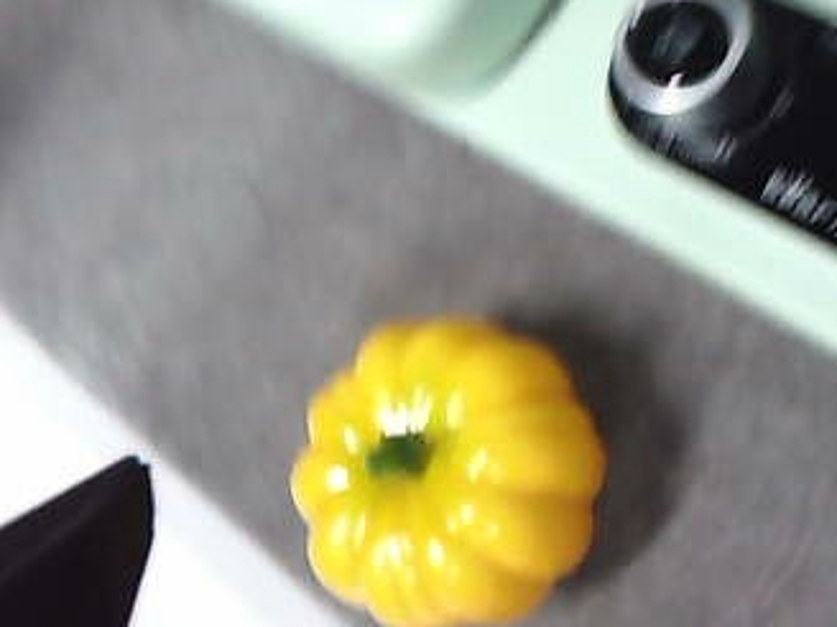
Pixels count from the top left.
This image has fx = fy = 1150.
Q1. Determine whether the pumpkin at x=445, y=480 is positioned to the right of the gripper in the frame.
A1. No

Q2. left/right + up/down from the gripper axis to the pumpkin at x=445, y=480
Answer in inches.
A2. You'd move 1 in left and 4 in down.

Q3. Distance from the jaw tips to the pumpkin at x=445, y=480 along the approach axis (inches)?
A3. Something like 5 in.

